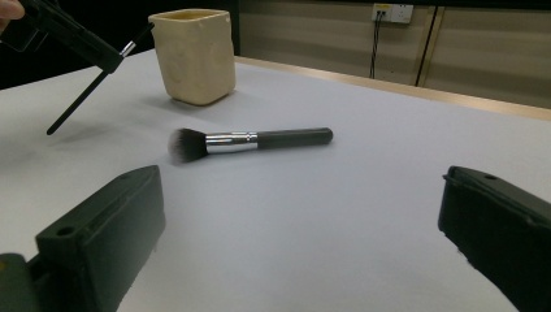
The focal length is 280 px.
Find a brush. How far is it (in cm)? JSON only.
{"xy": [194, 144], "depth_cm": 27.5}
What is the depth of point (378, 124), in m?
0.330
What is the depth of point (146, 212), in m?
0.075
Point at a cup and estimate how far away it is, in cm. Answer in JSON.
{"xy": [191, 31], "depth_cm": 32.4}
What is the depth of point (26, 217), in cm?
22.2
